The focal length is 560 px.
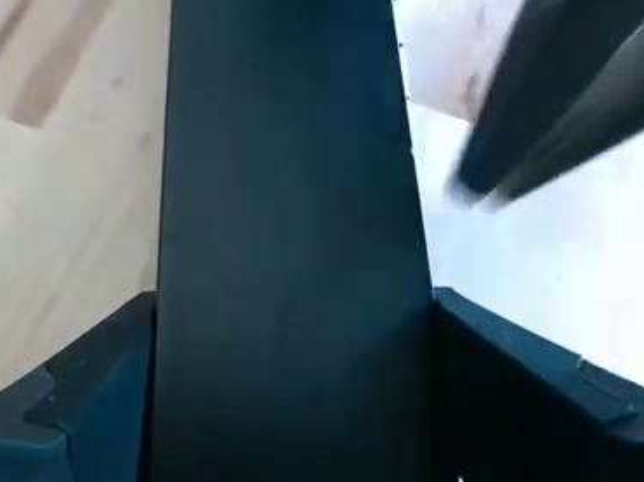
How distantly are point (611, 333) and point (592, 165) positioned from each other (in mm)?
52

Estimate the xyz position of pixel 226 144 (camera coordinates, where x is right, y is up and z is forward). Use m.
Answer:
(-0.018, 0.018, 0.104)

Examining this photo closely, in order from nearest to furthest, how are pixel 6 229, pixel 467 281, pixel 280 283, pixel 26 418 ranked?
1. pixel 26 418
2. pixel 280 283
3. pixel 6 229
4. pixel 467 281

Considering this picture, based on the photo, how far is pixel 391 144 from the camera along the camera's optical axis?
110 mm

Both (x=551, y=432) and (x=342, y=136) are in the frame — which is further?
(x=342, y=136)

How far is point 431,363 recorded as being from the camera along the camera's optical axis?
9.7 centimetres

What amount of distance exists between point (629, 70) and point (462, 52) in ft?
0.324

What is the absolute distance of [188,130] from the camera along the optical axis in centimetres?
10.3

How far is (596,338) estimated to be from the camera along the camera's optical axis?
0.167 m

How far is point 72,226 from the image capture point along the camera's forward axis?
141 mm

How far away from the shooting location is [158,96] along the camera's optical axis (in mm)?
158

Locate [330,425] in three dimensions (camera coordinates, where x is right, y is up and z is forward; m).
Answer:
(0.001, -0.029, 0.090)

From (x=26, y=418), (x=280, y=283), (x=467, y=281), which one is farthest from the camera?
(x=467, y=281)

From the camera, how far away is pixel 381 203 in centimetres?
10.5

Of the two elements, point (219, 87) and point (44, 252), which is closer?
point (219, 87)

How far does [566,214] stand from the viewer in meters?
0.177

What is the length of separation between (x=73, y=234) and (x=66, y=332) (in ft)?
0.083

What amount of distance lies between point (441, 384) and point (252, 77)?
67 millimetres

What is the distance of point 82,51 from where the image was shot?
156 mm

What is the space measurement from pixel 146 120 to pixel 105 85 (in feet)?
0.054

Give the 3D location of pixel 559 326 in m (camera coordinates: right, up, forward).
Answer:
(0.065, -0.024, 0.166)

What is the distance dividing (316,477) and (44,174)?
10.8 cm

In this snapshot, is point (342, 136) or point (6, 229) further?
point (6, 229)
